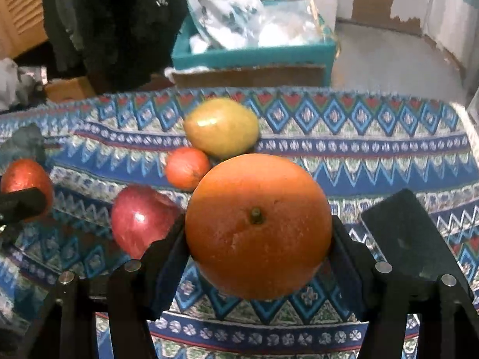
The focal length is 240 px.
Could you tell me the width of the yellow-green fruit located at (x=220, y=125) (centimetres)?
8 cm wide.
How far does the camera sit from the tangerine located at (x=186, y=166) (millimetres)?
About 228 mm from the camera.
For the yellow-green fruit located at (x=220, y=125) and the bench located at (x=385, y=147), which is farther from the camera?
The bench, I'd say.
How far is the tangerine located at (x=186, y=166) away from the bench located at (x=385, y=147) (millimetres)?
About 234 mm.
